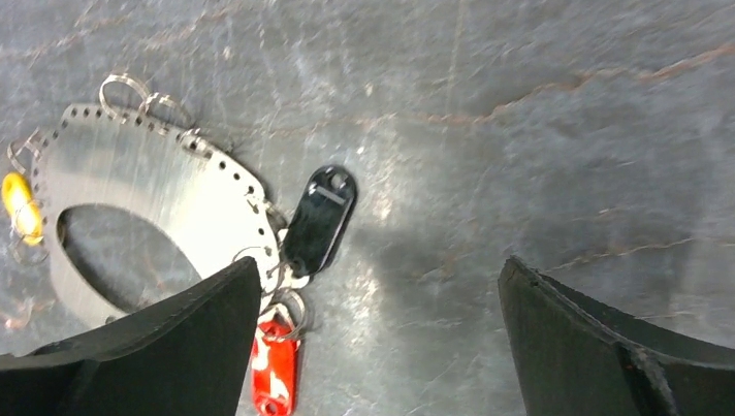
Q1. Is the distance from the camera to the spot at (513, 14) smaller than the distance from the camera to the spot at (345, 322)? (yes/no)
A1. Yes.

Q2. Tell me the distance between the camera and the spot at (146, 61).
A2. Around 0.223 metres.

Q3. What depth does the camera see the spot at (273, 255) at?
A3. Around 0.199 metres.

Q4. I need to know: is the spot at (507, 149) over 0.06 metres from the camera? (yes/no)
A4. Yes.

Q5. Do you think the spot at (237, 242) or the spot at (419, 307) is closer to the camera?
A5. The spot at (419, 307).

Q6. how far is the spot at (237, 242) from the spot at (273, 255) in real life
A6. Around 0.020 metres.

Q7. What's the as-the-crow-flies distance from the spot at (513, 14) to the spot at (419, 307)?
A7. Around 0.111 metres.

